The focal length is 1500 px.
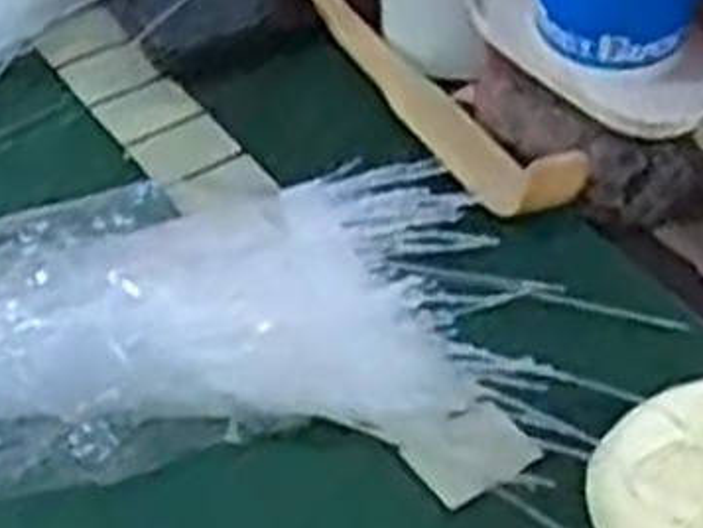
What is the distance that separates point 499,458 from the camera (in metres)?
0.48

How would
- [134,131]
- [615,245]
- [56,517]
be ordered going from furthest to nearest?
[134,131], [615,245], [56,517]

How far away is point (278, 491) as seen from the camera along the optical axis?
0.48m

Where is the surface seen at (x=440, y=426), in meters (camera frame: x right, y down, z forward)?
(0.028, 0.051, 0.478)

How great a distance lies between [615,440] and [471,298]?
0.217 feet

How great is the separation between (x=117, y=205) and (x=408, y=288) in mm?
100

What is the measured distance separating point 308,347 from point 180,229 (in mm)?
58

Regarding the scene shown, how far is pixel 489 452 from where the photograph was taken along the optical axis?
480mm

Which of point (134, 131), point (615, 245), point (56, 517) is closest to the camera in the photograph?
point (56, 517)

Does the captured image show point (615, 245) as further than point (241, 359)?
Yes

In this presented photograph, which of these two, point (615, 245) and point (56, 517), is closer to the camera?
point (56, 517)

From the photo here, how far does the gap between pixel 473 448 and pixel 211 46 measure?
250 mm

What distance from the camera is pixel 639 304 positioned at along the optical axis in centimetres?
54.7

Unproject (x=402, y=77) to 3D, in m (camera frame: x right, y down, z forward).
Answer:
(0.021, -0.076, 0.614)

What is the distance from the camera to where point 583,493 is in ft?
1.52

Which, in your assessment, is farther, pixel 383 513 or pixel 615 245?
pixel 615 245

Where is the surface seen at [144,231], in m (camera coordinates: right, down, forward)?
(-0.067, -0.011, 0.486)

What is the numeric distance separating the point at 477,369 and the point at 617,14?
14.4 cm

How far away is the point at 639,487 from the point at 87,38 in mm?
327

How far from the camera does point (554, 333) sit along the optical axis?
0.53 metres

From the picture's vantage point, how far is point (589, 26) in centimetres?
53.4

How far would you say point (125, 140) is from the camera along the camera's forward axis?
0.61 meters

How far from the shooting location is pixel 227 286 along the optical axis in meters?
0.48
